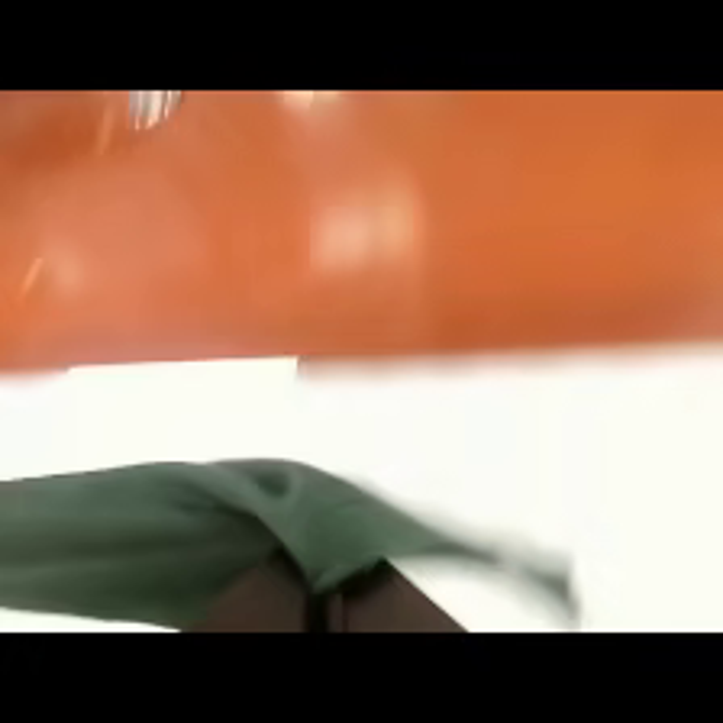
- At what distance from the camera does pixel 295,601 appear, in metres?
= 0.146
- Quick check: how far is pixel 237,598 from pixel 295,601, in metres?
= 0.012
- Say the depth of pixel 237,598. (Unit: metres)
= 0.144
